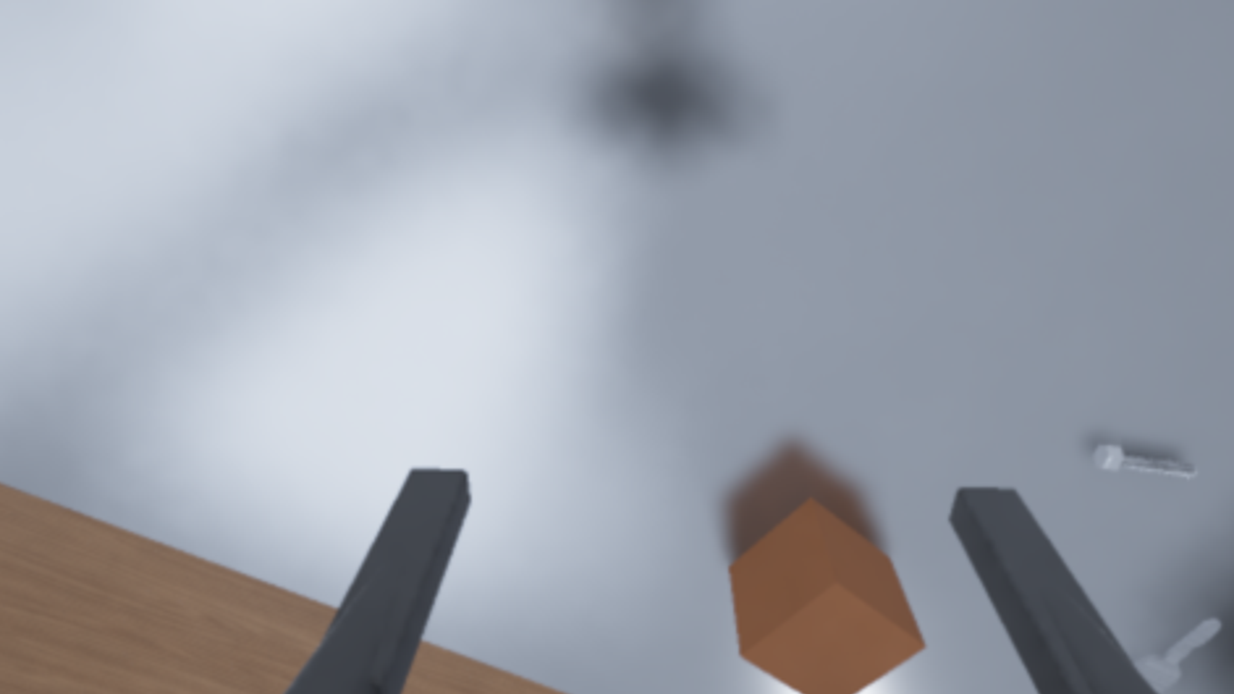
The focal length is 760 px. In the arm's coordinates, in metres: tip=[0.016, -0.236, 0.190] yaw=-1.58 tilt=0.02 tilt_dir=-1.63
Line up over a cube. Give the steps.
Cube: pixel (821, 608)
Spot straight below the gripper: (679, 215)
Error right in the picture ≈ 0.057 m
Error up in the picture ≈ -0.132 m
Picture right, in the arm's axes = (cos(yaw), sin(yaw)) = (cos(-1.58), sin(-1.58)) = (-0.009, -1.000)
Picture up, in the arm's axes = (-sin(yaw), cos(yaw)) = (1.000, -0.009)
Move = error right × picture right + error up × picture up = 0.057 × (-0.009, -1.000) + (-0.132) × (1.000, -0.009) = (-0.133, -0.056) m
New position = tip + move = (0.016, -0.236) + (-0.133, -0.056) = (-0.117, -0.292) m
Length of the move = √((-0.133)² + (-0.056)²) = 0.144 m
Lined up before moving (within 0.02 m)? 0.144 ≥ 0.02, so no
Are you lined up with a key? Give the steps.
Key: pixel (1167, 661)
Spot straight below the gripper: (679, 215)
Error right in the picture ≈ 0.242 m
Error up in the picture ≈ -0.207 m
Picture right, in the arm's axes = (cos(yaw), sin(yaw)) = (cos(-1.58), sin(-1.58)) = (-0.009, -1.000)
Picture up, in the arm's axes = (-sin(yaw), cos(yaw)) = (1.000, -0.009)
Move = error right × picture right + error up × picture up = 0.242 × (-0.009, -1.000) + (-0.207) × (1.000, -0.009) = (-0.209, -0.240) m
New position = tip + move = (0.016, -0.236) + (-0.209, -0.240) = (-0.193, -0.476) m
Length of the move = √((-0.209)² + (-0.240)²) = 0.318 m
Lined up (within 0.02 m)? 0.318 ≥ 0.02, so no
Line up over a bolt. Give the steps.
Bolt: pixel (1117, 459)
Spot straight below the gripper: (679, 215)
Error right in the picture ≈ 0.176 m
Error up in the picture ≈ -0.089 m
Picture right, in the arm's axes = (cos(yaw), sin(yaw)) = (cos(-1.58), sin(-1.58)) = (-0.009, -1.000)
Picture up, in the arm's axes = (-sin(yaw), cos(yaw)) = (1.000, -0.009)
Move = error right × picture right + error up × picture up = 0.176 × (-0.009, -1.000) + (-0.089) × (1.000, -0.009) = (-0.091, -0.175) m
New position = tip + move = (0.016, -0.236) + (-0.091, -0.175) = (-0.075, -0.411) m
Length of the move = √((-0.091)² + (-0.175)²) = 0.197 m
Lined up before moving (within 0.02 m)? 0.197 ≥ 0.02, so no
